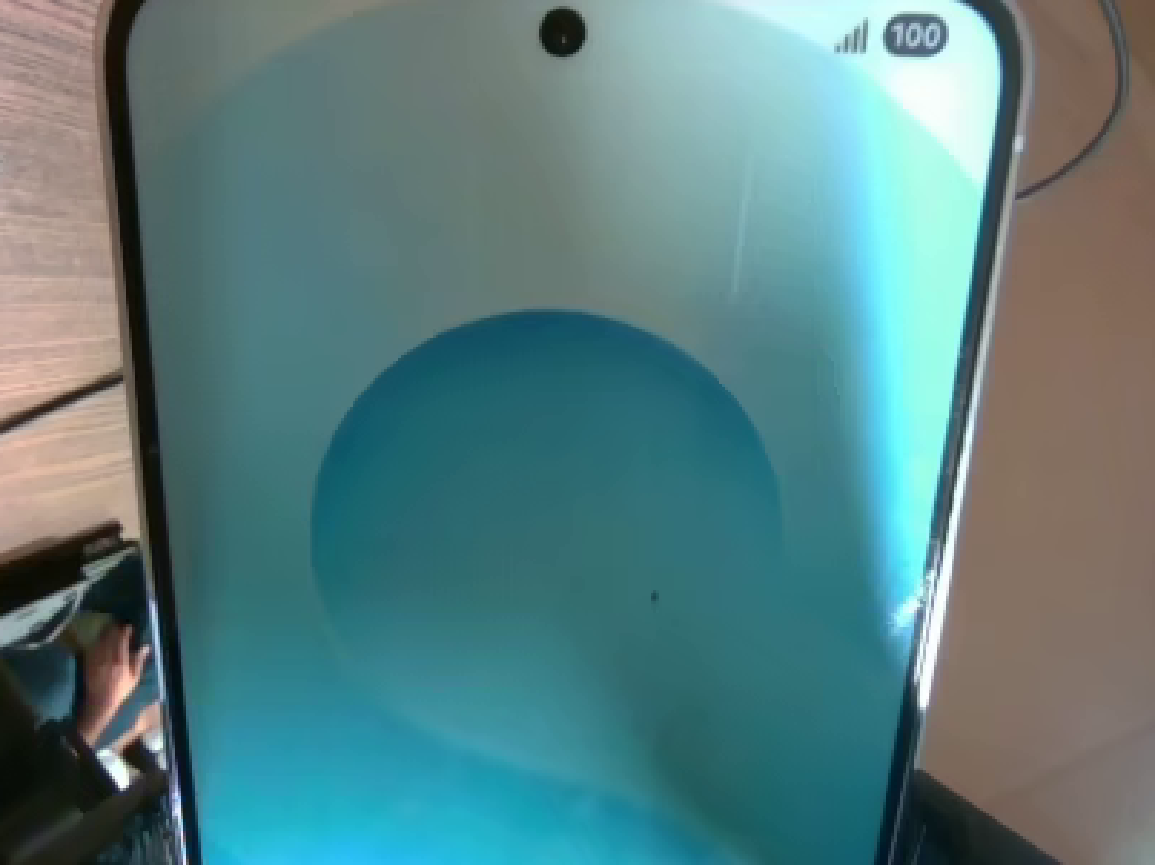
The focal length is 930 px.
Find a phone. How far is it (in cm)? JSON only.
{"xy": [557, 230], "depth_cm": 7.5}
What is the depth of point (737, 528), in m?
0.082
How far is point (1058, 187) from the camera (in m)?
0.738
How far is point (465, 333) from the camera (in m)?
0.077
